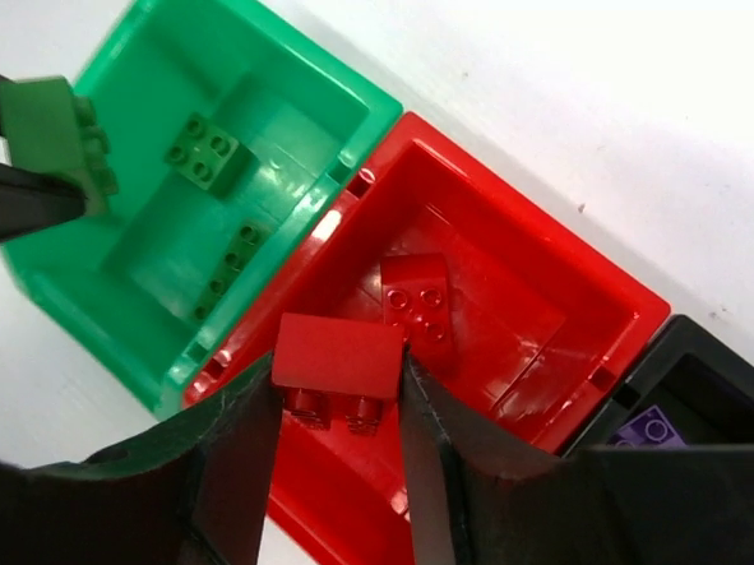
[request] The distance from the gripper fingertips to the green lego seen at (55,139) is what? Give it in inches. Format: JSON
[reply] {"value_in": 4.2}
